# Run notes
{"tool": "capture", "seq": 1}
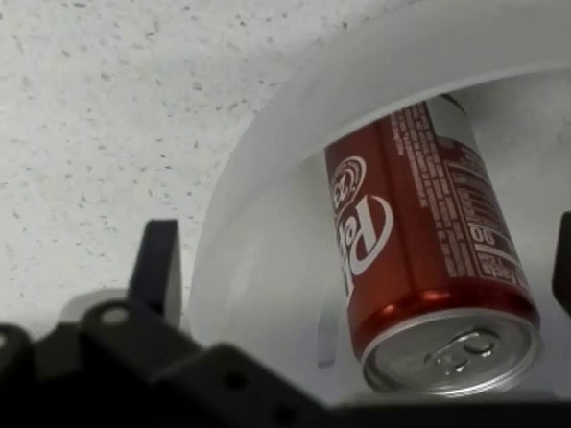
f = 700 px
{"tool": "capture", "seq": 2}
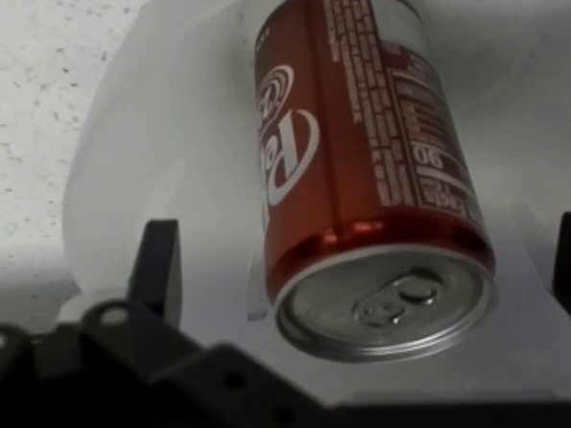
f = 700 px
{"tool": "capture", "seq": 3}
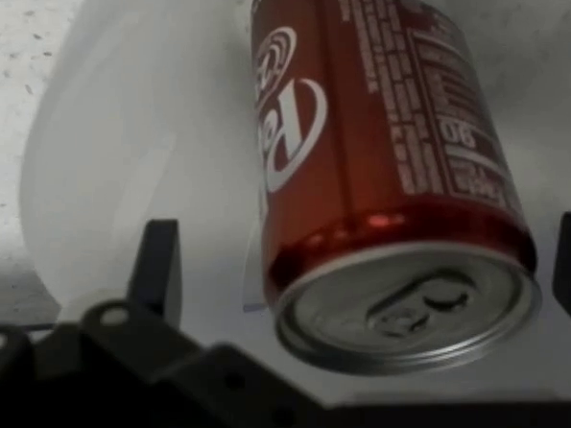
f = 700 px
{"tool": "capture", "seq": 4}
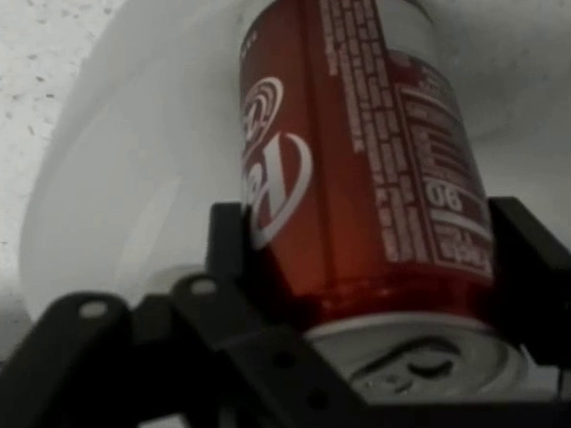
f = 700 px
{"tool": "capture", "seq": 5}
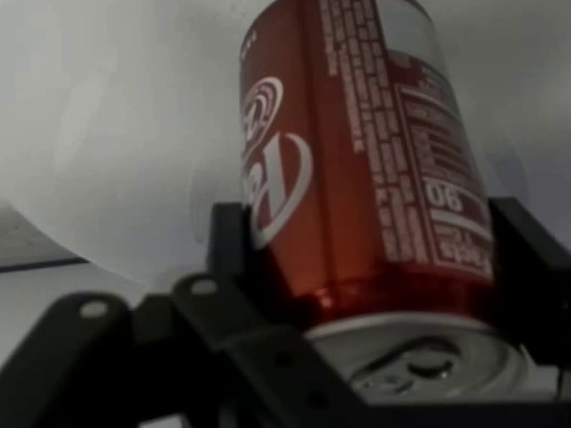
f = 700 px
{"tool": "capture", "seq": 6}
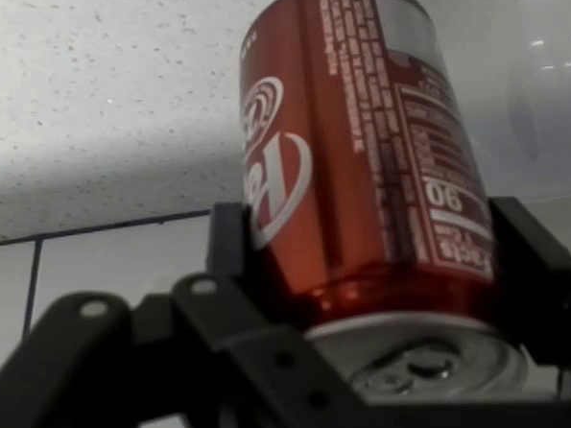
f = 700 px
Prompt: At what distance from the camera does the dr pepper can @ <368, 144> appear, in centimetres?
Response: 14.8

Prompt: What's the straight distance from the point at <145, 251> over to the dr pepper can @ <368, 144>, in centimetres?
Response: 31.2

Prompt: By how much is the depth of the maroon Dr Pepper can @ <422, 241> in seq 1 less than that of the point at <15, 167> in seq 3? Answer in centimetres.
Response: 4.5

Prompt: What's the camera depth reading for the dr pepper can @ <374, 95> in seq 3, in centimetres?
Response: 15.1

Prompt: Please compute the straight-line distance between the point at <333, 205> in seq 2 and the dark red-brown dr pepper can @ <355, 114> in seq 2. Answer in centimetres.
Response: 2.8

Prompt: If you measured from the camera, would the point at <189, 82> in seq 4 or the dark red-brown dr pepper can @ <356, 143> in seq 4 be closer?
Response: dark red-brown dr pepper can @ <356, 143> in seq 4

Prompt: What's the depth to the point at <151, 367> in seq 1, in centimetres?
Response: 9.9

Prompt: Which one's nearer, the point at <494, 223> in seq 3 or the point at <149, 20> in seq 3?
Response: point at <494, 223> in seq 3

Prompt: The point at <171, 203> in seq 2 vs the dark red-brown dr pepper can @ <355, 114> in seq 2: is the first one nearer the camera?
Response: No.

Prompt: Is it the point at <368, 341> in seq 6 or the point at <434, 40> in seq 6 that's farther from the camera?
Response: point at <434, 40> in seq 6

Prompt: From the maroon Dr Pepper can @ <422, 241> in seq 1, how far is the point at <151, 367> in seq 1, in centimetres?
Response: 13.3

